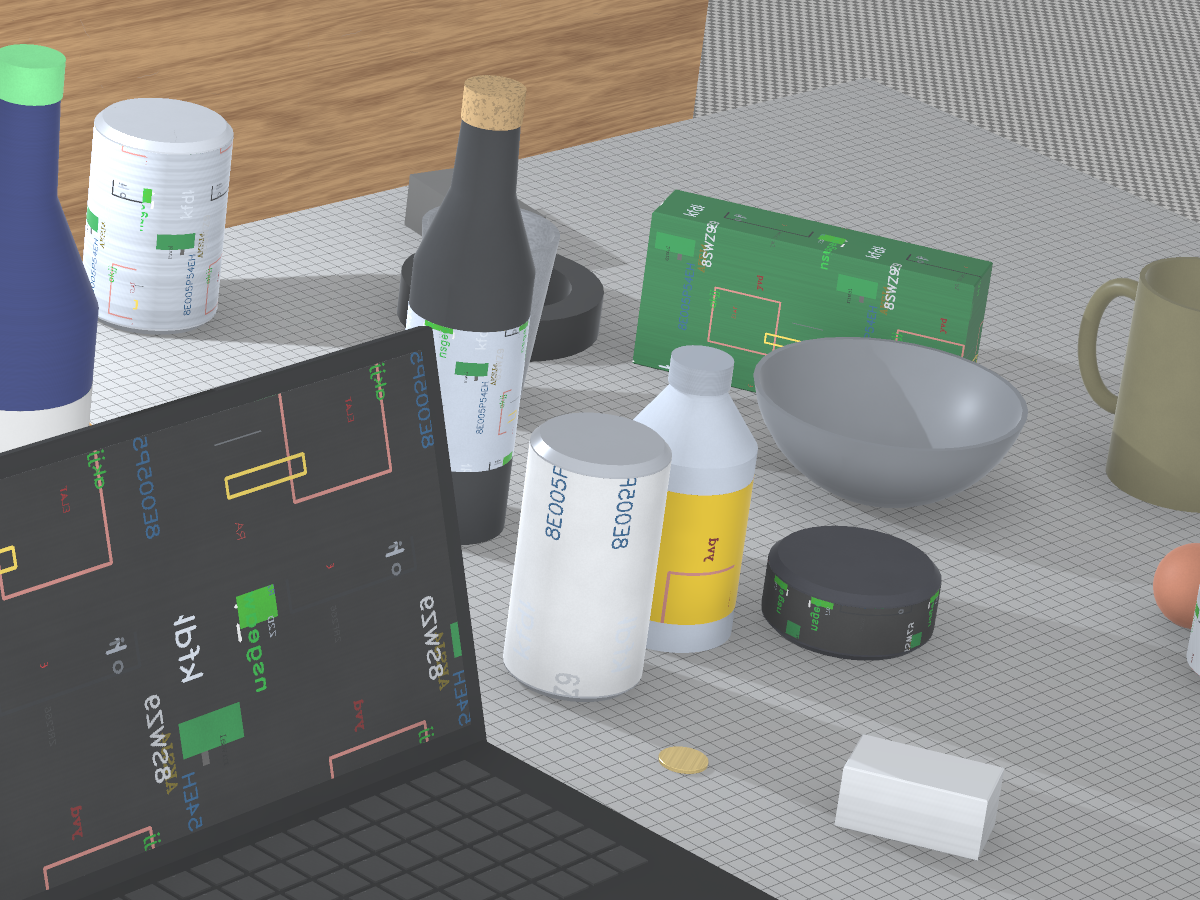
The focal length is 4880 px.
* **the can near (586, 556) z distance from camera:** 2.24 m
* **Euclidean the can near (586, 556)–the bottle near (700, 502):** 0.09 m
* **shallower of the spot at (123, 565) and the bowl near (887, 418):** the spot at (123, 565)
* **the bottle near (700, 502) distance from viewpoint:** 2.30 m
